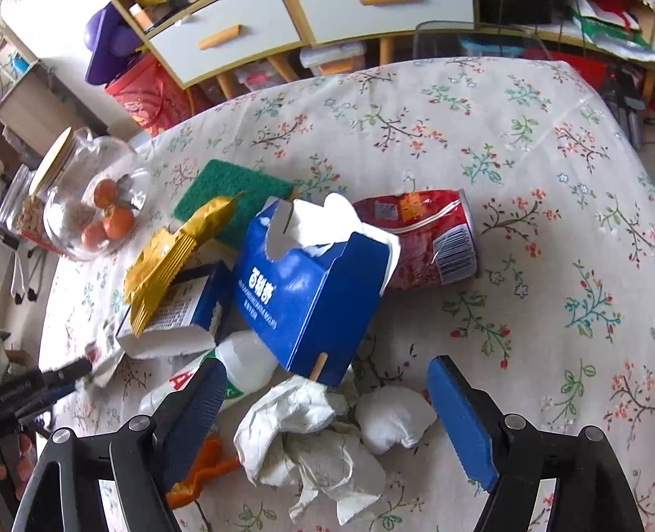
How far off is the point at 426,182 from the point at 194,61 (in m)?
0.75

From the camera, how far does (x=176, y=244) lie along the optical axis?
0.15m

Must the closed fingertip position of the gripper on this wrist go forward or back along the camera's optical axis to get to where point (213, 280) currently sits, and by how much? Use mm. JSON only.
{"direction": "forward", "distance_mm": 40}

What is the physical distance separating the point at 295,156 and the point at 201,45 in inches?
24.66

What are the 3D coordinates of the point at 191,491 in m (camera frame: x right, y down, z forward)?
(-0.088, 0.142, 0.135)

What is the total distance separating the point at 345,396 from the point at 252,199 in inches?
5.29

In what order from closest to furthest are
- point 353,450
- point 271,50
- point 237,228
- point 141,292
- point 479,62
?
point 353,450 → point 141,292 → point 237,228 → point 479,62 → point 271,50

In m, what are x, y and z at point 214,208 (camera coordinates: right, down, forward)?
(-0.066, -0.039, 0.160)

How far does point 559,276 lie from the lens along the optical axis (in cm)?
13.4

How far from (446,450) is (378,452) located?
0.04m

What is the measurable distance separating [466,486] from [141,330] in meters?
0.21

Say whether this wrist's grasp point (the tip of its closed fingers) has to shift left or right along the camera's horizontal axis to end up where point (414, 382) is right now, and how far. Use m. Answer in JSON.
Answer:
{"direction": "right", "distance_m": 0.046}

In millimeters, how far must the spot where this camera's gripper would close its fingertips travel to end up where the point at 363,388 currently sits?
40

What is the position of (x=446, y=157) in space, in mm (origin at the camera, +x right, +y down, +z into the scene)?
(87, -84, 186)

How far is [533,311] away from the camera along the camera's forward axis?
135 mm

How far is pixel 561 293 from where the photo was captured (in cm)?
13.1

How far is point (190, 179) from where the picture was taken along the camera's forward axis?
0.26 m

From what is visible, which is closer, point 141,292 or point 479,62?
point 141,292

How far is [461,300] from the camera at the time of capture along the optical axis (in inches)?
5.95

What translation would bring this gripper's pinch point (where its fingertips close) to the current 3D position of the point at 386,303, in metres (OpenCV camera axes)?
(0.033, -0.019, 0.035)

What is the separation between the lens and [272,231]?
155 mm

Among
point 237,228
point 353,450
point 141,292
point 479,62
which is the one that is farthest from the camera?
point 479,62

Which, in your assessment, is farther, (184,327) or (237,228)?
(237,228)

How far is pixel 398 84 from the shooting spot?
0.23 metres

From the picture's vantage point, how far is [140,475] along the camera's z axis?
4.4cm

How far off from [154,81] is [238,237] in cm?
84.3
